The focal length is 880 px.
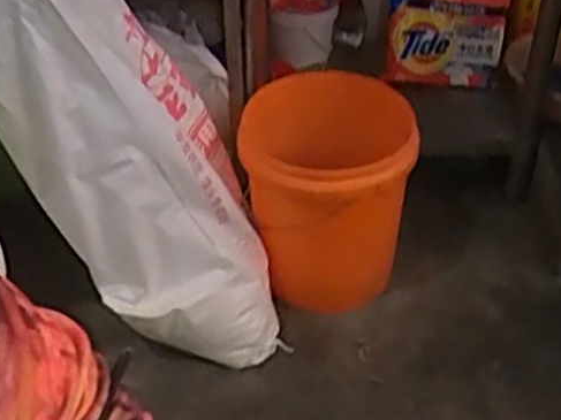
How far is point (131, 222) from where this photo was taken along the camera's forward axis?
136.4 cm

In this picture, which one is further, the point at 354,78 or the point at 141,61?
the point at 354,78

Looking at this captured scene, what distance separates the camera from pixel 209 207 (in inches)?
56.52

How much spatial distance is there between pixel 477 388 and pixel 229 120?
66.4 centimetres

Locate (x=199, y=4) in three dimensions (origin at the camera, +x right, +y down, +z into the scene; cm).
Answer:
(-16.0, -40.9, 174.5)

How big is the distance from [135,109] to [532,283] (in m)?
0.943

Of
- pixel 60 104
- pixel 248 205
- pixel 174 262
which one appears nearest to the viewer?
pixel 60 104

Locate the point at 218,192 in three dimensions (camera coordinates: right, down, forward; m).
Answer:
(-0.102, -0.029, 1.453)

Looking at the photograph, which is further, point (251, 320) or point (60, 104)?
point (251, 320)

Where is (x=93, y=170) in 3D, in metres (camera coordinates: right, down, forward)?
(-0.271, -0.057, 1.296)

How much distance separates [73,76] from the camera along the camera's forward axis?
120.5 centimetres

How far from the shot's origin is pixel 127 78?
4.139 feet

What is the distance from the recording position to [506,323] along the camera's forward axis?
70.05 inches

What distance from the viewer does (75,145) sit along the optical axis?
126.2cm

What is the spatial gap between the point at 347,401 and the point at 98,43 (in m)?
0.713

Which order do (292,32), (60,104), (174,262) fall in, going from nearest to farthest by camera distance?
(60,104)
(174,262)
(292,32)

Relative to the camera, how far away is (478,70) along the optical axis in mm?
1844

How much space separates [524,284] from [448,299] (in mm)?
200

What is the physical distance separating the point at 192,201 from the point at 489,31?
0.805 meters

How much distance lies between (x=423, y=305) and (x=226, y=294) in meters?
0.414

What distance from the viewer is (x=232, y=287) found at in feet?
4.891

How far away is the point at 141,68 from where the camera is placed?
131.7cm

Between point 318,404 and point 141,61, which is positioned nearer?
point 141,61
